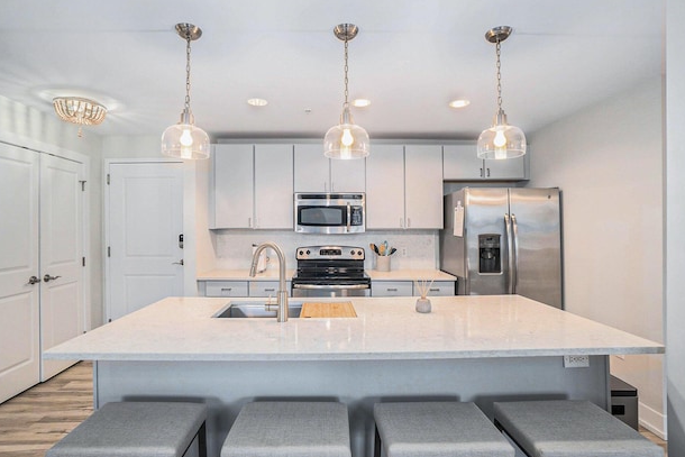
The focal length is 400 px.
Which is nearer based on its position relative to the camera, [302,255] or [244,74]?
[244,74]

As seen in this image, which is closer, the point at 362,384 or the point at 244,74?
the point at 362,384

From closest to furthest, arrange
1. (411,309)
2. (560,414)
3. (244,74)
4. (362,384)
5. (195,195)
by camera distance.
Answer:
1. (560,414)
2. (362,384)
3. (411,309)
4. (244,74)
5. (195,195)

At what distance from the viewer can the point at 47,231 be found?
336cm

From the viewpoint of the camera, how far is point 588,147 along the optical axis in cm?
318

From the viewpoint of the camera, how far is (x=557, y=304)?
11.4 feet

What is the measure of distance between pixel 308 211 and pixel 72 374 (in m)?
2.56

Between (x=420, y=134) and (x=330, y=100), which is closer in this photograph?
(x=330, y=100)

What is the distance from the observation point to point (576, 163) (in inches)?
131

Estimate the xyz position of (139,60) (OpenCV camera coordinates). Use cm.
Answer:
(-117, -97, 231)

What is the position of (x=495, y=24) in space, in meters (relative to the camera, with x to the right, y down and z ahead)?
(0.74, -0.98, 1.93)

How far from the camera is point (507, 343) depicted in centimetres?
148

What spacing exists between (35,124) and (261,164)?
6.07 ft

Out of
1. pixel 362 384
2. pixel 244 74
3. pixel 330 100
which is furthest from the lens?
pixel 330 100

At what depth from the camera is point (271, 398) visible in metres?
1.69

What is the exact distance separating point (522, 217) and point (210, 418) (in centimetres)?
291

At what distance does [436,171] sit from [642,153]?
1.69m

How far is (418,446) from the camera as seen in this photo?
125 centimetres

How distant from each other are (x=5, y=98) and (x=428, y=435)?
3581mm

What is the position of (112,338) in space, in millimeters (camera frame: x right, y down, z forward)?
(-891, 427, 1545)

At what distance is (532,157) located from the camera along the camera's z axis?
13.2ft

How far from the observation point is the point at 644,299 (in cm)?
265

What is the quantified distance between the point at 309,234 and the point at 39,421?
2591 mm
